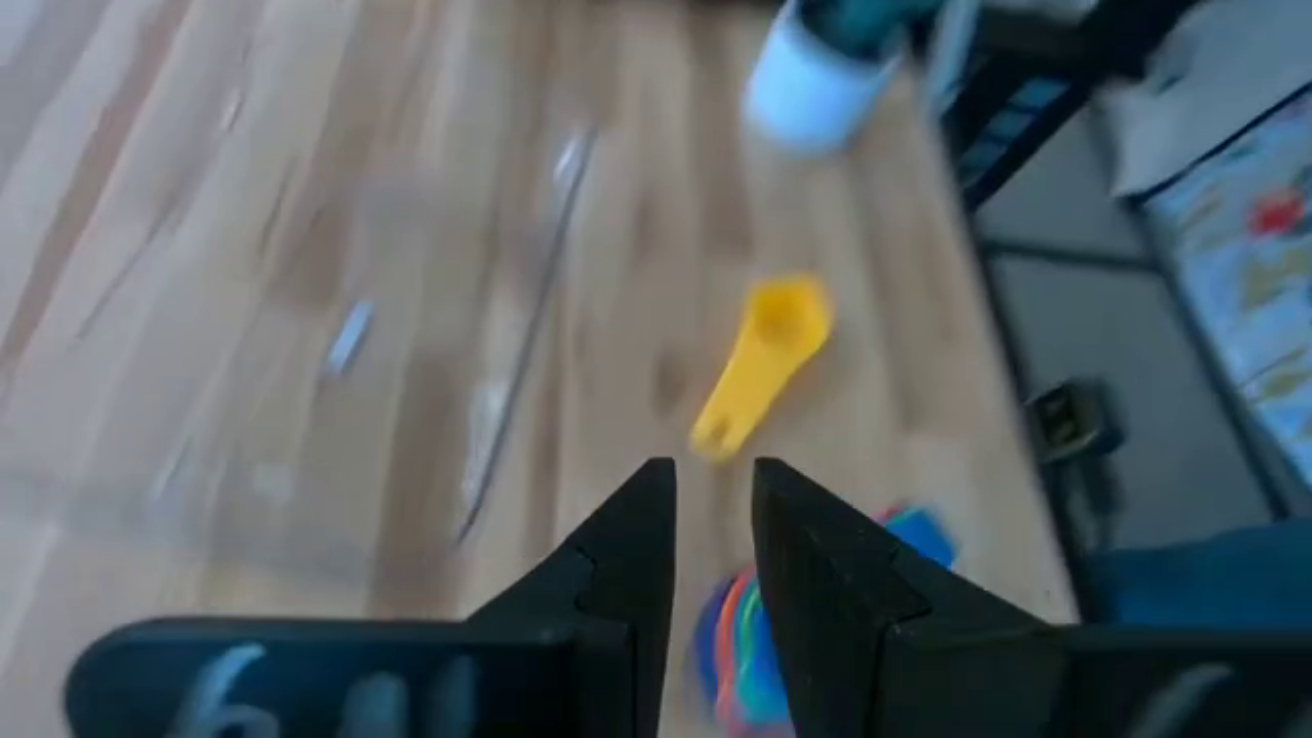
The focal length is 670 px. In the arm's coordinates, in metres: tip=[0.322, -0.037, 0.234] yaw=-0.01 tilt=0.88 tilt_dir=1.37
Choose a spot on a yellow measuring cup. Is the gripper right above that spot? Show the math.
Yellow measuring cup: at (786, 329)
Where the gripper would land: (570, 661)
Offset right in the image ≈ 0.125 m
Offset up in the image ≈ 0.201 m
Image right, in the arm's axes = (cos(yaw), sin(yaw)) = (cos(-0.01), sin(-0.01)) = (1.000, -0.010)
Image up, in the arm's axes = (-sin(yaw), cos(yaw)) = (0.010, 1.000)
Move = offset right * image right + offset up * image up = 0.125 * (1.000, -0.010) + 0.201 * (0.010, 1.000) = (0.127, 0.200) m
New position = tip + move = (0.322, -0.037) + (0.127, 0.200) = (0.449, 0.163) m
Distance to move = sqrt(0.127^2 + 0.200^2) = 0.237 m
Lined up (within 0.02 m)? 0.237 >= 0.02, so no
